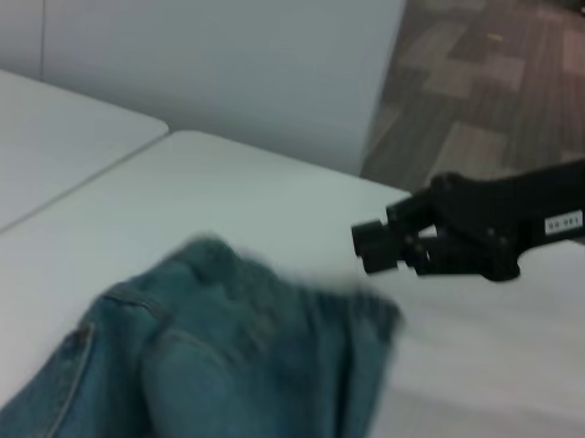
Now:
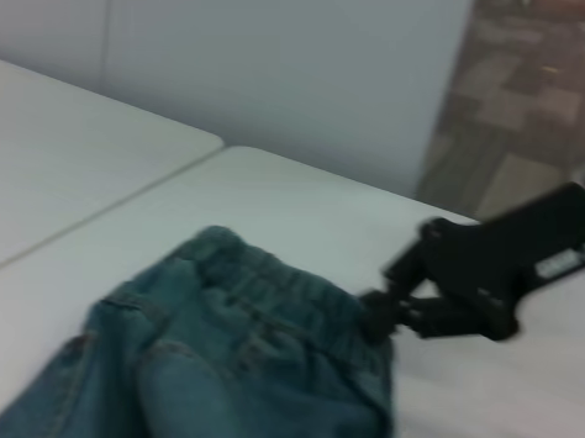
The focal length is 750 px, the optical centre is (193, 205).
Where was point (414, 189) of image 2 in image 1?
[359, 166]
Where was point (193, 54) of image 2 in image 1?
[134, 38]
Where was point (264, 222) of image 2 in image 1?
[211, 208]
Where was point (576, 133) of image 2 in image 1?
[521, 99]
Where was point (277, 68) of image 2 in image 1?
[219, 50]
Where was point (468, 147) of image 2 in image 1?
[417, 117]
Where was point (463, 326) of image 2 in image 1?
moved
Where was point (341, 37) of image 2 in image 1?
[282, 17]
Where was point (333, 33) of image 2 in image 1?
[274, 14]
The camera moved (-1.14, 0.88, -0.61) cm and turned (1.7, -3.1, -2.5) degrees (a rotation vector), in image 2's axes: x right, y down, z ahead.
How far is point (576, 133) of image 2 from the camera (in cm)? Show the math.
Same point in image 1: (521, 99)
Lens distortion: small
Corrected for the turn = (521, 99) rotated by (-1.7, 3.1, 2.5) degrees = (573, 135)
Shift in x = 573 − 576 = -3 px, too small to triangulate
Estimated depth ≈ 337.5 cm
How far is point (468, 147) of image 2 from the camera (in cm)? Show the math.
Same point in image 1: (417, 117)
Lens distortion: small
Corrected for the turn = (417, 117) rotated by (-1.7, 3.1, 2.5) degrees = (464, 149)
Shift in x = 464 − 468 = -4 px, too small to triangulate
Estimated depth ≈ 298.0 cm
